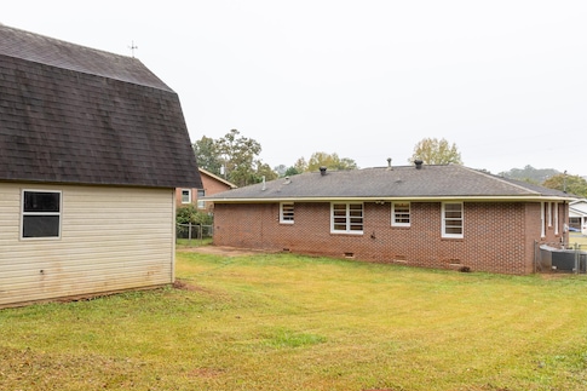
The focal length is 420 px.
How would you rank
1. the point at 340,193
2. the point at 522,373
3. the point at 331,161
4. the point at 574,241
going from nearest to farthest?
the point at 522,373 < the point at 340,193 < the point at 574,241 < the point at 331,161

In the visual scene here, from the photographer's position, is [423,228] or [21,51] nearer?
[21,51]

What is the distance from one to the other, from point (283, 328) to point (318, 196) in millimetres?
12503

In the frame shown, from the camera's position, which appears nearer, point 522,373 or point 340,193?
point 522,373

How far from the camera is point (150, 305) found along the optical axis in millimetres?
8809

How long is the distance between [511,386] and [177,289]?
7.82 m

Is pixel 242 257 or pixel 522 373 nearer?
pixel 522 373

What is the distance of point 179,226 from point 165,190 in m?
17.3

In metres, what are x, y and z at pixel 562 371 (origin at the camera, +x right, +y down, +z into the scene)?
(3.22, 2.10, 5.15)

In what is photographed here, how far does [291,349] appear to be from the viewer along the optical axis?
19.7 feet

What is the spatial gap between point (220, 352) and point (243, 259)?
40.7 ft

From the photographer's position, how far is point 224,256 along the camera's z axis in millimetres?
19257

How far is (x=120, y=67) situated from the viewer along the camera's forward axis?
39.2 feet

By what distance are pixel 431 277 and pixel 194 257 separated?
1013 centimetres

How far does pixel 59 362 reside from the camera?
5157 millimetres

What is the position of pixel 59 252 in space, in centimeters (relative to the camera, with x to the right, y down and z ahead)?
(-497, 121, 889)

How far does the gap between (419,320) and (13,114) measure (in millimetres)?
8951

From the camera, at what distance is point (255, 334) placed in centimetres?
678

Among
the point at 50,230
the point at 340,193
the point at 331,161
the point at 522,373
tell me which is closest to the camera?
the point at 522,373

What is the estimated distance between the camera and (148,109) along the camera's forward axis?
11.1 metres

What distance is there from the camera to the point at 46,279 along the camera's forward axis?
8.67 m

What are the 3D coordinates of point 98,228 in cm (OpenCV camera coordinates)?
(-442, 74, 951)

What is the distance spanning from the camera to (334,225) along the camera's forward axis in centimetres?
1954
